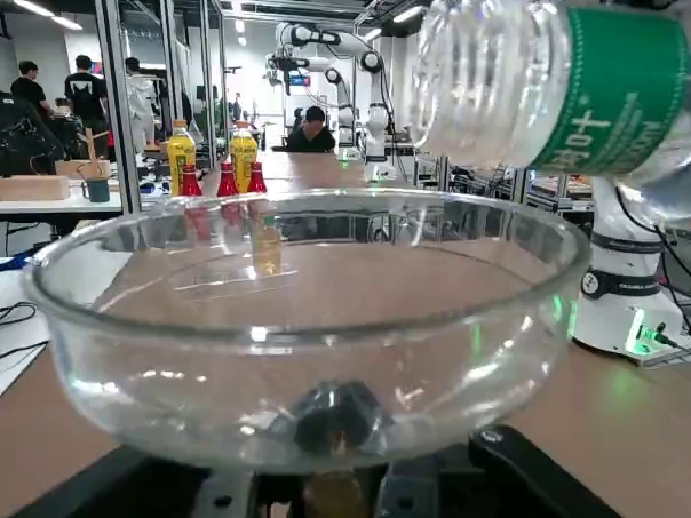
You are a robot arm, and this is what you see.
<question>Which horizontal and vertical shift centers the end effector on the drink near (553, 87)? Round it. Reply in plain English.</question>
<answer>Lining the jaws up with the drink near (553, 87) requires a translation of 8 cm to the right and 11 cm up.</answer>
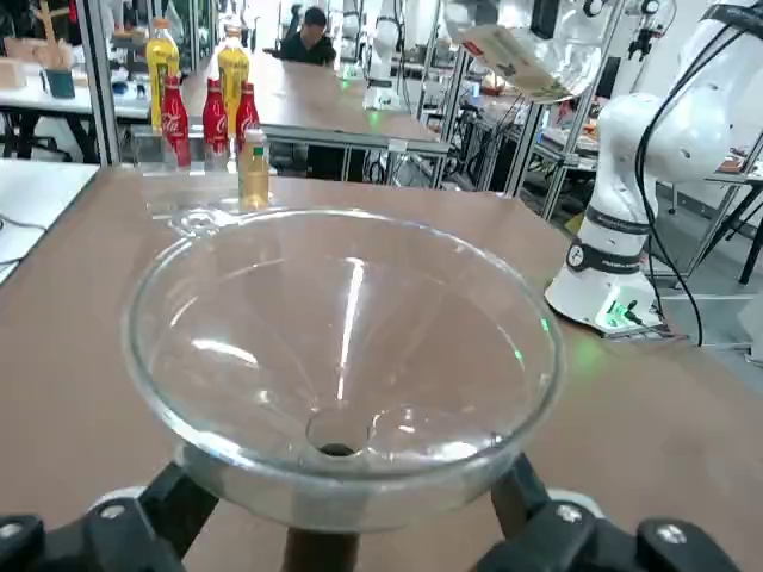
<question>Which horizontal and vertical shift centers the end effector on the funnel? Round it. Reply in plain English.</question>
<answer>Lining the jaws up with the funnel requires a translation of 0 cm to the left and 2 cm up.</answer>
